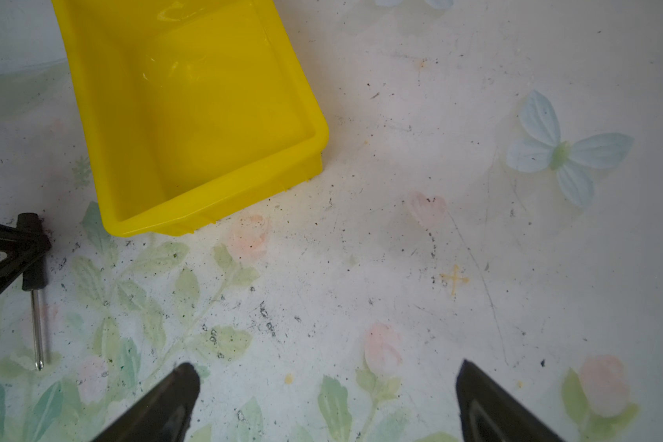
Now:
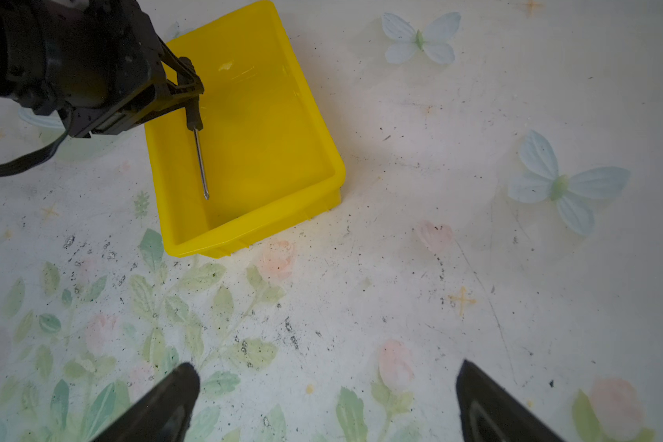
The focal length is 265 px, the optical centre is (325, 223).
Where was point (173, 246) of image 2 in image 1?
[116, 223]
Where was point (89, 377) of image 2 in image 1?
[28, 376]
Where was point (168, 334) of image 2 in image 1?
[122, 324]
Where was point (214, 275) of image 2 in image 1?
[175, 256]
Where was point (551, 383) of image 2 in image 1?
[542, 363]
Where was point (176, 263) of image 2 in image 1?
[128, 242]
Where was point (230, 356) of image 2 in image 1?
[197, 346]
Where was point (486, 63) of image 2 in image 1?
[488, 11]
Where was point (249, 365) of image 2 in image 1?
[220, 355]
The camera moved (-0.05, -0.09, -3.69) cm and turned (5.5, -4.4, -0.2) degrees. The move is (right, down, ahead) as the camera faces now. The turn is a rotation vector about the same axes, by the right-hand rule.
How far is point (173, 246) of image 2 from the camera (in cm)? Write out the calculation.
Same point in image 1: (116, 223)
Lens distortion: small
Without the rotation = (116, 223) rotated by (-5.5, 4.4, 0.2) degrees = (146, 247)
Disparity in x = 146 - 173 = -27 px
Pixels from centre = 146 - 325 = -179 px
Depth = (focal length × move right - pixels from centre × move ahead) / disparity = (265 × (-0.05) - (-179) × (-3.69)) / (-27) = (-13.25 - 660.51) / (-27) = -673.76 / (-27) = 25.0 cm
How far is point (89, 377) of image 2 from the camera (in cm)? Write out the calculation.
Same point in image 1: (28, 376)
Lens distortion: small, but non-square pixels can throw off triangulation
Estimated depth ≈ 29.8 cm
